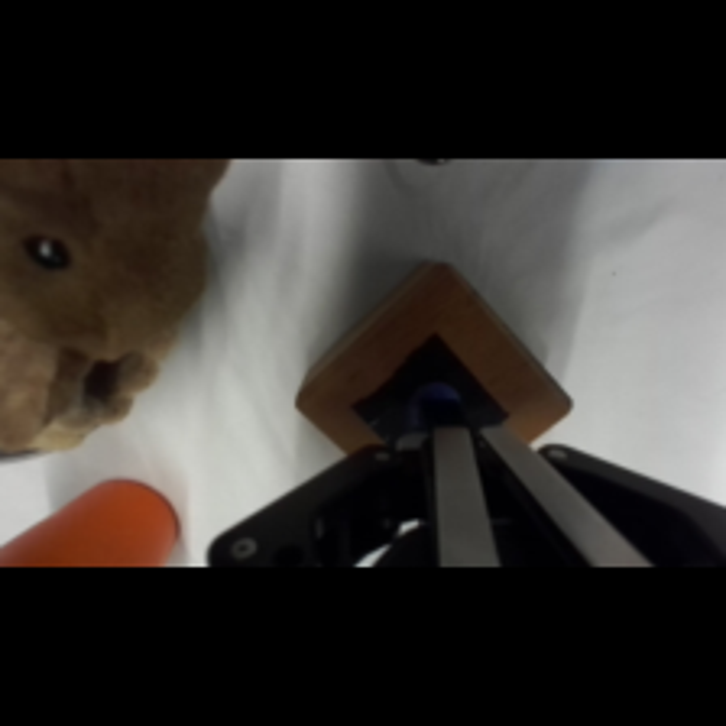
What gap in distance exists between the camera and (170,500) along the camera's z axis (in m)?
0.228

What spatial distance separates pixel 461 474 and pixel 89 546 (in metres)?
0.173

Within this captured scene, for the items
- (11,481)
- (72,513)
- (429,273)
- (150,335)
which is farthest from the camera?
(11,481)

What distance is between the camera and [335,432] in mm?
175

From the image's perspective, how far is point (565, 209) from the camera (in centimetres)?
18.2

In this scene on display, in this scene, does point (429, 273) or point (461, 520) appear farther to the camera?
point (429, 273)

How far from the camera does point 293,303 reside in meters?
0.196

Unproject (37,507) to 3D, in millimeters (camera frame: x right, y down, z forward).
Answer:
(-192, 82, 230)

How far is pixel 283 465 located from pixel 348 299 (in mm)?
100

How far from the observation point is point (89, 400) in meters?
0.110

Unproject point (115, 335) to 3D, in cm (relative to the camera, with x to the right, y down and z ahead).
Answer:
(-5.6, -0.7, 8.9)

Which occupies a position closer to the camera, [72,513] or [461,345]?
[461,345]

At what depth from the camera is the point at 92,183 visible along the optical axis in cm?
6.3

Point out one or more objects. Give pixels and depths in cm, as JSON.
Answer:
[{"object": "block", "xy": [494, 371], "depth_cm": 16.6}, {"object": "brown plush toy", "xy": [82, 299], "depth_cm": 8.1}]

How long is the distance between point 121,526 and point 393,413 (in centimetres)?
14.6

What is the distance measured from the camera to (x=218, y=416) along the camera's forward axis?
213 millimetres

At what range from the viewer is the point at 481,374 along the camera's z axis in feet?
0.547

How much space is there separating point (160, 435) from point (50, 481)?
0.242 feet
